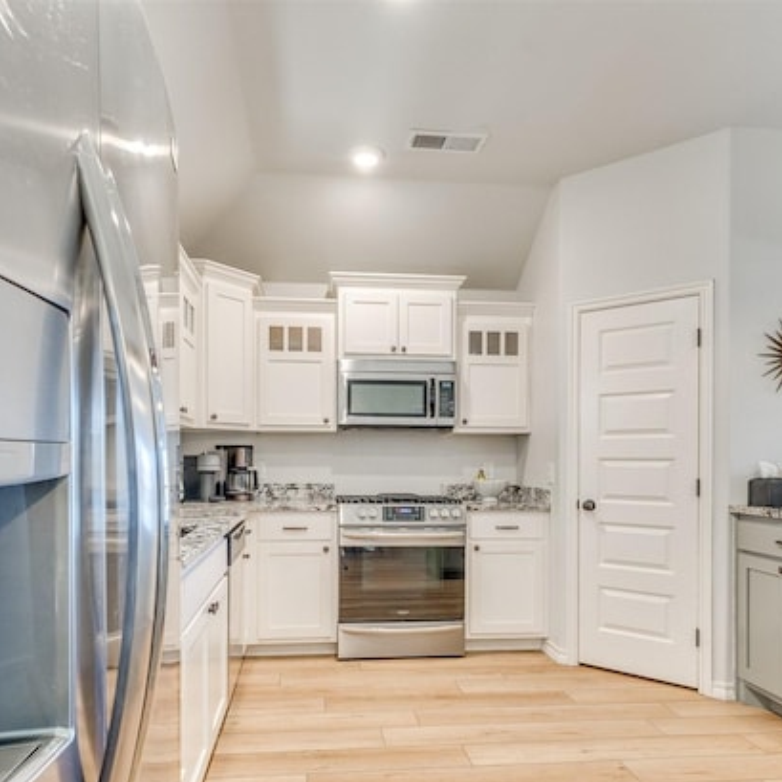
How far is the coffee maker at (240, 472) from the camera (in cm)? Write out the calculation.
Opposite edges: (236, 444), (243, 500)
Actual span ≈ 38.6 cm
Span in the image = √((243 − 236)² + (500 − 444)²) = 56 px
Focal length ≈ 590 px
Depth = focal length × actual span ÷ span in the image = 590 × 38.6 ÷ 56 = 406.7 cm
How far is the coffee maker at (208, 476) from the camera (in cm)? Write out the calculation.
Opposite edges: (208, 451), (213, 501)
Actual span ≈ 33.1 cm
Span in the image = √((213 − 208)² + (501 − 451)²) = 50 px
Depth = focal length × actual span ÷ span in the image = 590 × 33.1 ÷ 50 = 390.6 cm
